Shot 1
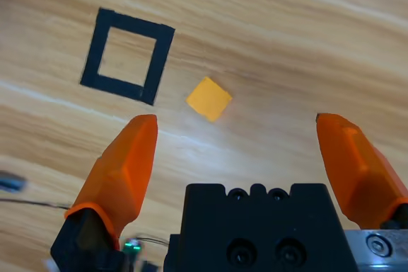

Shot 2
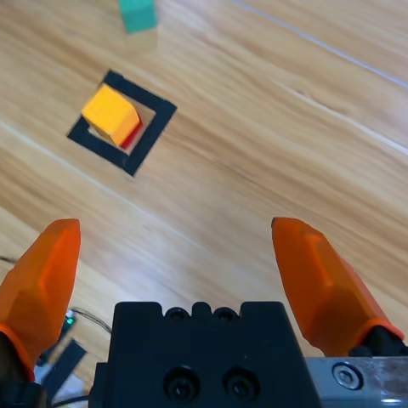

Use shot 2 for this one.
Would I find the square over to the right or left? left
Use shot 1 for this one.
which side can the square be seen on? left
